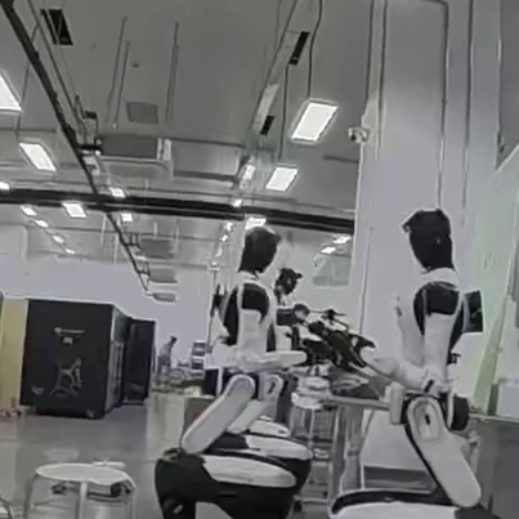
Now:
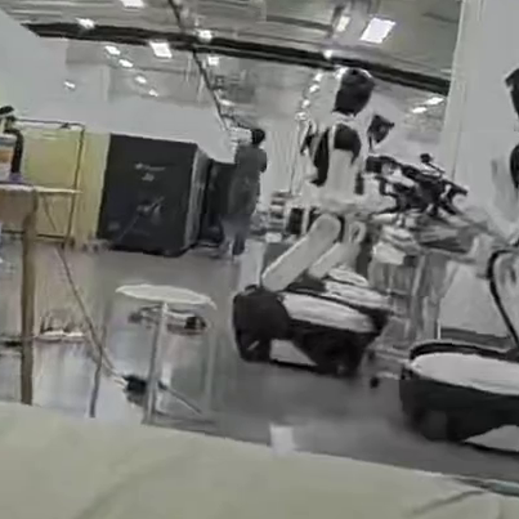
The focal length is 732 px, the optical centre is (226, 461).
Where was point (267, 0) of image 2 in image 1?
[174, 156]
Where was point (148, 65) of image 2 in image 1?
[64, 224]
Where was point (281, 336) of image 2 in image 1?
[204, 498]
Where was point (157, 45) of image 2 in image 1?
[71, 205]
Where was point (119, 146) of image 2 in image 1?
[37, 311]
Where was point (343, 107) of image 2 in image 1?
[250, 265]
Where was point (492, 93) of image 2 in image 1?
[393, 236]
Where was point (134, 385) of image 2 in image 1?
out of view
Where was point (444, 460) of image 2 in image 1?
out of view
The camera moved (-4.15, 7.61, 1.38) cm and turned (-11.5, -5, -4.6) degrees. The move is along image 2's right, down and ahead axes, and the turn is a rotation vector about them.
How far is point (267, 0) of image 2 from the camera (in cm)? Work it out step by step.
Match in image 1: (174, 156)
Lens distortion: too large to triangulate
Depth by eye: about 724.6 cm
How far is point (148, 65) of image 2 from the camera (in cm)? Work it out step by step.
Match in image 1: (64, 224)
Lens distortion: too large to triangulate
Depth by eye: about 743.8 cm
